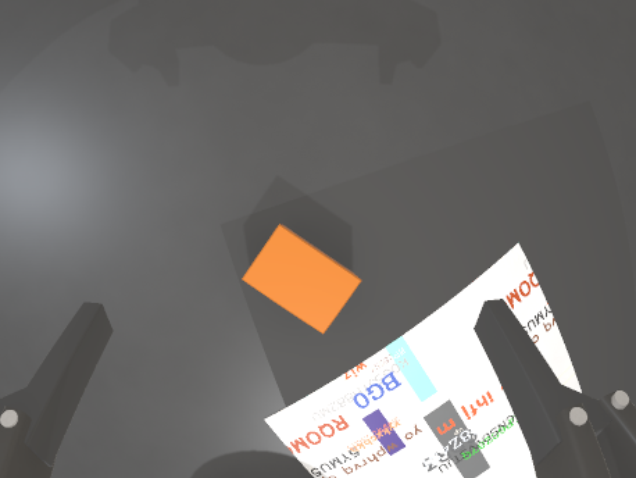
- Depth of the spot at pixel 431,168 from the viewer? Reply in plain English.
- Somewhere near 22.4 cm.
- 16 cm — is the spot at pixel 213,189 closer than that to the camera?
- No
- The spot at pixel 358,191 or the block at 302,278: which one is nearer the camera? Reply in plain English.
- The block at 302,278 is closest.
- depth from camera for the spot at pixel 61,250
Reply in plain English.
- Looks like 21.4 cm.
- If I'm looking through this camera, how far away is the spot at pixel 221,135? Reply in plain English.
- Estimated at 21.7 cm.
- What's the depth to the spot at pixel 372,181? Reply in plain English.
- Somewhere near 22.2 cm.
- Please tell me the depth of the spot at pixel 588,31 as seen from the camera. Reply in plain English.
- Looks like 22.8 cm.
